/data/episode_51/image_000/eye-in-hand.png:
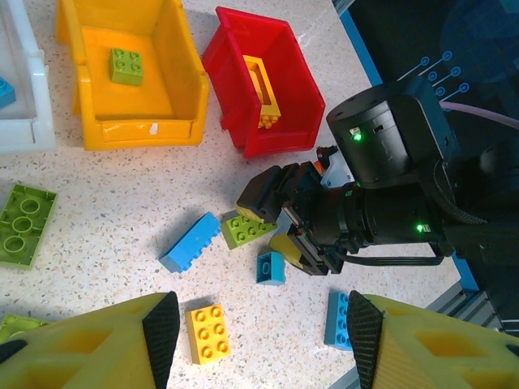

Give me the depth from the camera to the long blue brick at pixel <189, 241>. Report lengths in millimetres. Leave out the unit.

306

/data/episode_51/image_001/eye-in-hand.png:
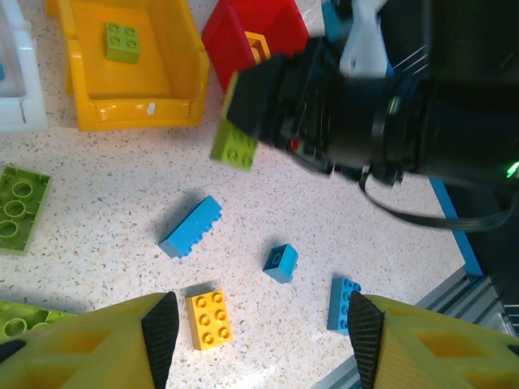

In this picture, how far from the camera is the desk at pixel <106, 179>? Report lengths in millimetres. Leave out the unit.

299

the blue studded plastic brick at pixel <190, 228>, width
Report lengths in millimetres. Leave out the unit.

23

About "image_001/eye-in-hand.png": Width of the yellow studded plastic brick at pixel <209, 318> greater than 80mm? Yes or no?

No.

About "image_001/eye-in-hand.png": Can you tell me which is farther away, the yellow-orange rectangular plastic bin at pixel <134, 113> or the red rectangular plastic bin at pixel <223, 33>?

red rectangular plastic bin

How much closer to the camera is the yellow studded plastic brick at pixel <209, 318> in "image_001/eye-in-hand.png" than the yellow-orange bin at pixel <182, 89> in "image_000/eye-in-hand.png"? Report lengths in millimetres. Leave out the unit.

70

